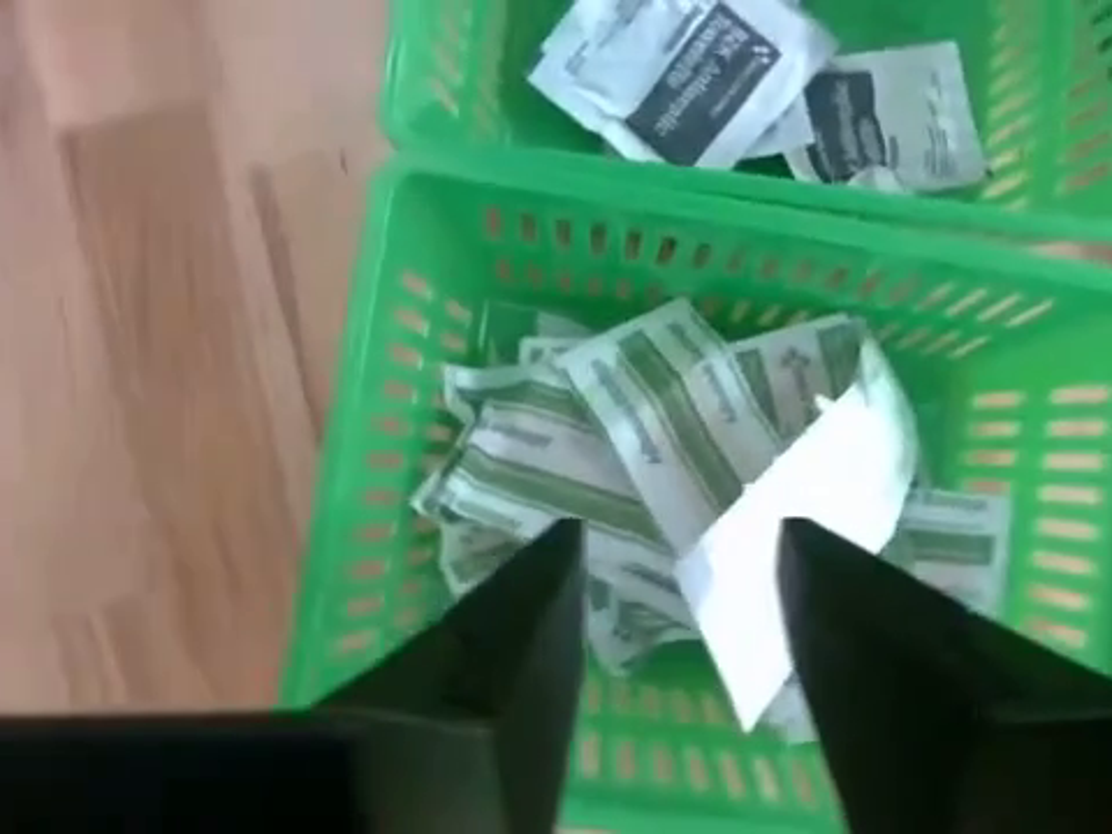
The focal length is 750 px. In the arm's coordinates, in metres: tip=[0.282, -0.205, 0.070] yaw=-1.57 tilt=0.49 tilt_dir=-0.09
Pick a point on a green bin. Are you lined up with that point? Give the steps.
Green bin: at (1032, 344)
Spot straight below the gripper: (663, 533)
Gap right in the picture ≈ 0.084 m
Gap up in the picture ≈ 0.041 m
Picture right, in the arm's axes = (cos(yaw), sin(yaw)) = (cos(-1.57), sin(-1.57)) = (0.001, -1.000)
Picture up, in the arm's axes = (-sin(yaw), cos(yaw)) = (1.000, 0.001)
Move = gap right × picture right + gap up × picture up = 0.084 × (0.001, -1.000) + 0.041 × (1.000, 0.001) = (0.041, -0.084) m
Target = tip + move = (0.282, -0.205) + (0.041, -0.084) = (0.323, -0.289) m
Distance to move = √(0.041² + (-0.084)²) = 0.093 m
Lined up (within 0.02 m)? 0.093 ≥ 0.02, so no
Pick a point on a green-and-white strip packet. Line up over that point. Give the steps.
Green-and-white strip packet: at (656, 371)
Spot straight below the gripper: (663, 533)
Gap right in the picture ≈ 0.000 m
Gap up in the picture ≈ 0.033 m
Picture right, in the arm's axes = (cos(yaw), sin(yaw)) = (cos(-1.57), sin(-1.57)) = (0.001, -1.000)
Picture up, in the arm's axes = (-sin(yaw), cos(yaw)) = (1.000, 0.001)
Move = gap right × picture right + gap up × picture up = 0.000 × (0.001, -1.000) + 0.033 × (1.000, 0.001) = (0.033, 0.000) m
Target = tip + move = (0.282, -0.205) + (0.033, 0.000) = (0.315, -0.205) m
Distance to move = √(0.033² + 0.000²) = 0.033 m
Lined up before the move (within 0.02 m)? 0.033 ≥ 0.02, so no
